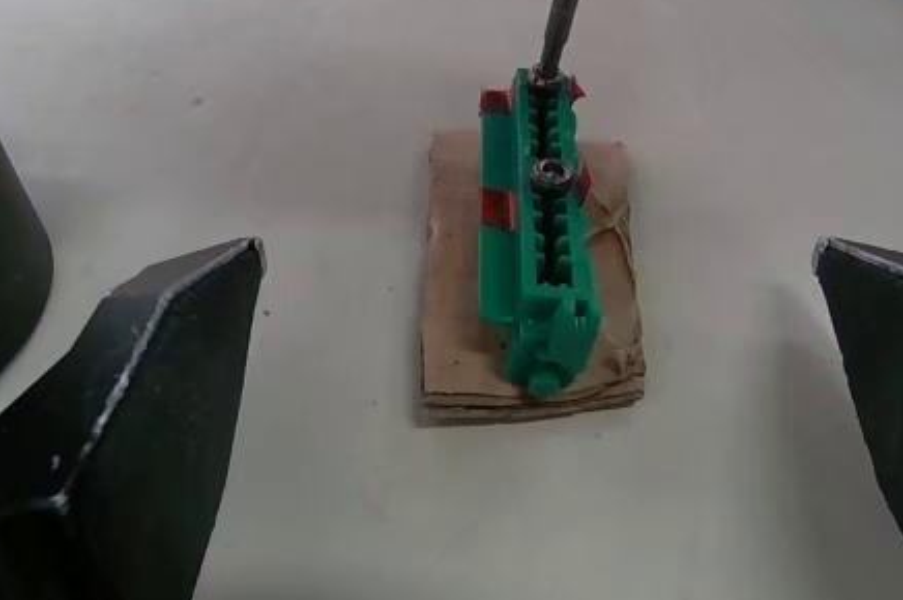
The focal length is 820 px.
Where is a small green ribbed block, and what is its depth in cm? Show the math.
Position in the image: (535, 267)
Endpoints: (480, 238), (590, 230)
Apparent span = √((590 − 480)² + (238 − 230)²) = 110 px
Real span ≈ 1.4 cm
Distance = focal length × real span / apparent span = 820 × 1.4 / 110 = 10.4 cm
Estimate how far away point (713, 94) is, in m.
0.142
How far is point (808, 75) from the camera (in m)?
0.147
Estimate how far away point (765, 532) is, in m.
0.089
